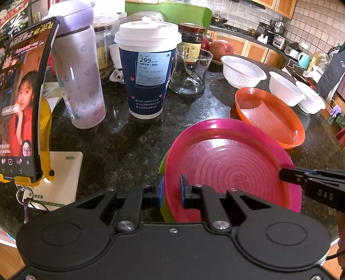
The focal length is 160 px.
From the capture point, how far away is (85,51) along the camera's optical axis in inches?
6.19

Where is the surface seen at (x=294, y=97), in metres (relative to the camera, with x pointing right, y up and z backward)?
(0.318, 0.115, -0.325)

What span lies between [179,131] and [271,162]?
0.157 m

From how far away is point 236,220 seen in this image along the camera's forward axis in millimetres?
73

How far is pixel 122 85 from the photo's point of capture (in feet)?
1.095

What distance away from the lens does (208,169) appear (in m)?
0.191

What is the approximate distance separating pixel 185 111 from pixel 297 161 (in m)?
0.253

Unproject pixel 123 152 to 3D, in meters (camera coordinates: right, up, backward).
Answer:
(-0.073, -0.016, -0.225)

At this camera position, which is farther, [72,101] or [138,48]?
[72,101]

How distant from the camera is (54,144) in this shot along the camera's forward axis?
0.212 m

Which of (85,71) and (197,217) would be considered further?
(85,71)

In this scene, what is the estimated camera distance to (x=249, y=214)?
0.208 ft

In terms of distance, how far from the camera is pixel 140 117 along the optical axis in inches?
10.66

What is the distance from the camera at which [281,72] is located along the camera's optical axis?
2.026ft

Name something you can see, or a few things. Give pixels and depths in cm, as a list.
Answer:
- pink plate (232,170): 19.3 cm

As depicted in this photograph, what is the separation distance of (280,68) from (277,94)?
9.085 feet

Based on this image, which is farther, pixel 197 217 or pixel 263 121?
pixel 263 121

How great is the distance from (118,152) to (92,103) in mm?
87
